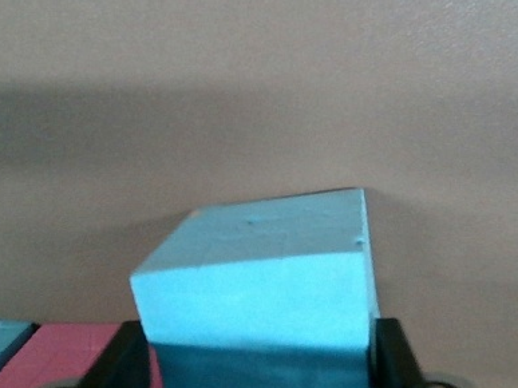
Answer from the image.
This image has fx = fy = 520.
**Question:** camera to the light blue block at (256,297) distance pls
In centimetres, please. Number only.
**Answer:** 13.2

